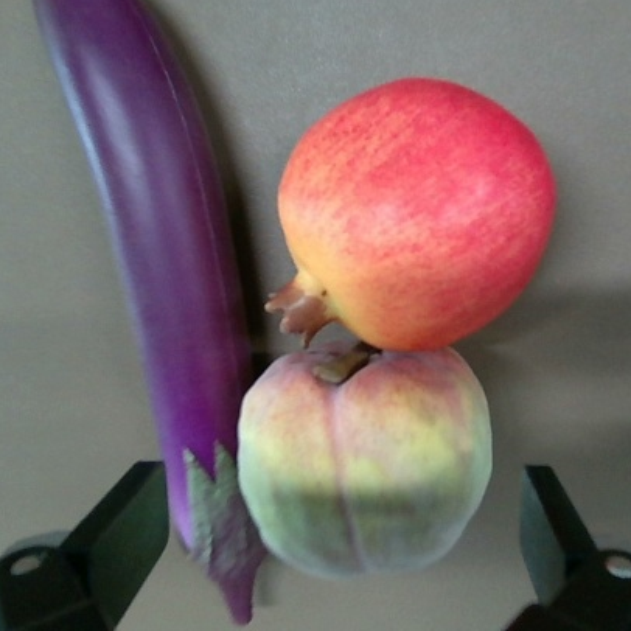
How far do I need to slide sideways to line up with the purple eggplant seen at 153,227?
left by 6.3 centimetres

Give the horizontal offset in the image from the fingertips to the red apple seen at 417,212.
right by 1.7 centimetres

